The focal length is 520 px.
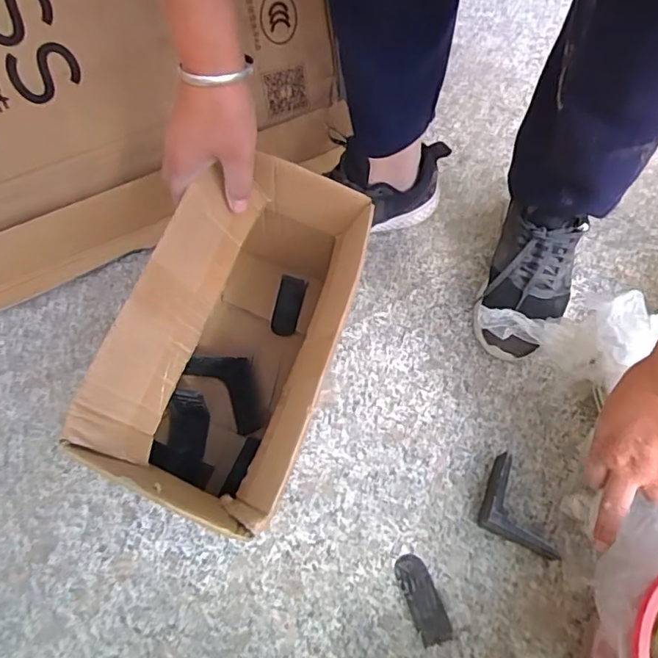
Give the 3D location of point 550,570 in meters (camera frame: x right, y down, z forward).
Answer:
(0.219, 0.238, 0.520)

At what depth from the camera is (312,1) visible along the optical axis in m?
0.615

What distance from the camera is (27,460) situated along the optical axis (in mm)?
543

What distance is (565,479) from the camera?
0.557 metres

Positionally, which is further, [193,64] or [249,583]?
[249,583]

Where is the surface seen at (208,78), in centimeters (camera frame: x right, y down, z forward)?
(-8.9, -18.4, 37.2)

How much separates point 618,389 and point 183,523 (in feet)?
1.381

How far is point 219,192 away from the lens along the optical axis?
456mm

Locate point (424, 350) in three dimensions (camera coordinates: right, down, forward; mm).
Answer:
(115, 25, 619)

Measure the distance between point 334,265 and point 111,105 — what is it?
35.6 cm

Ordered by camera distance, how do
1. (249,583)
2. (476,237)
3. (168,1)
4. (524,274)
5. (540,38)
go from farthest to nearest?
(540,38)
(476,237)
(524,274)
(249,583)
(168,1)

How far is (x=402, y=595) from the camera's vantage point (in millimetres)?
501

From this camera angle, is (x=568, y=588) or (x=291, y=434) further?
(x=568, y=588)

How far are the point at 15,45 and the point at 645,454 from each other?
0.693 m

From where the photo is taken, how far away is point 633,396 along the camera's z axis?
40.6cm

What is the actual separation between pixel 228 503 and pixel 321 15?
1.893 ft

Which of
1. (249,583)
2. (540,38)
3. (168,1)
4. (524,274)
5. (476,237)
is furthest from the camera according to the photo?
(540,38)

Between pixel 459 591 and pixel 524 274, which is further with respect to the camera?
pixel 524 274

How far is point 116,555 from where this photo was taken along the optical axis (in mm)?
508

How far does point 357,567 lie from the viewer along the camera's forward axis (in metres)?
0.513

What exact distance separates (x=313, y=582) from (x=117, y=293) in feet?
1.305

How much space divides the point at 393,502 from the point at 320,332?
21.9 centimetres

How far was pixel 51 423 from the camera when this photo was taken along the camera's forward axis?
0.560 m
